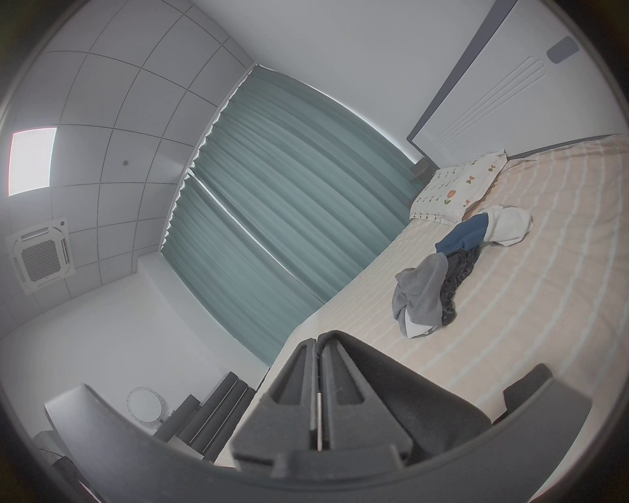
camera depth of pixel (201,287) (meters): 2.4
closer one (pixel (284,186), pixel (206,336)): pixel (284,186)
pixel (231,219) camera distance (meters): 1.9
